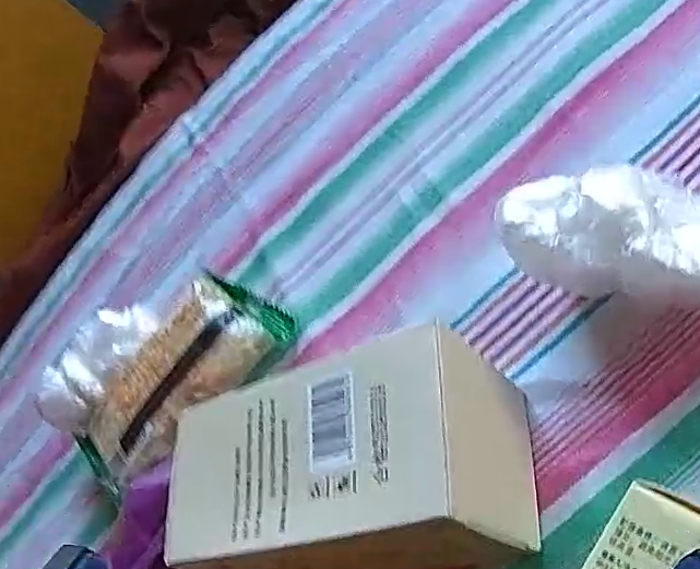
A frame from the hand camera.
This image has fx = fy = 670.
[request] What's nearer the camera in this picture, point (635, 284) or point (20, 457)?
[1] point (20, 457) [2] point (635, 284)
[reply] [2] point (635, 284)
[request] Checking: how far is point (618, 245) from my camera right now?
[1] 6.1 inches [2] 9.8 inches
[reply] [1] 6.1 inches
[request] How far into the scene is point (548, 224), counting from the camera?
[1] 10.3 inches [2] 4.3 inches [3] 6.6 inches
[reply] [3] 6.6 inches
[request] Depth of point (688, 417) from the viewer?
[1] 6.2 inches [2] 9.8 inches
[reply] [1] 6.2 inches
[request] what depth is point (115, 329) at
[1] 11.7 inches [2] 7.6 inches
[reply] [1] 11.7 inches
[request] Quick sanity check: point (465, 372) more than 3 inches out from the camera?
[1] Yes [2] No
[reply] [1] Yes
